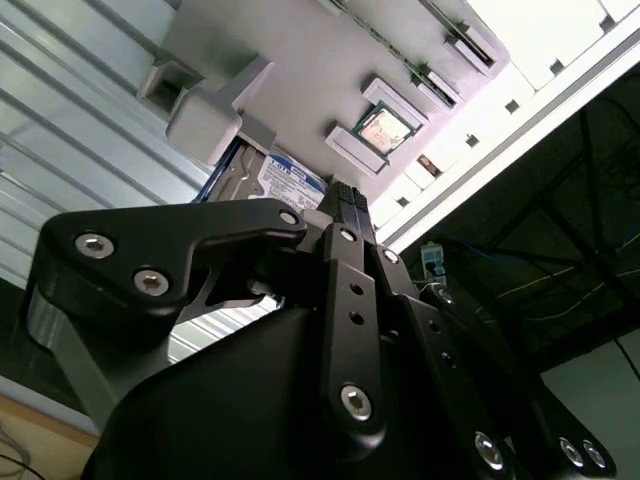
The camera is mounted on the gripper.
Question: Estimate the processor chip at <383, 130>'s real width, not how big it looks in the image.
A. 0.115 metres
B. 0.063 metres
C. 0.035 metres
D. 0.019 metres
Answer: C. 0.035 metres

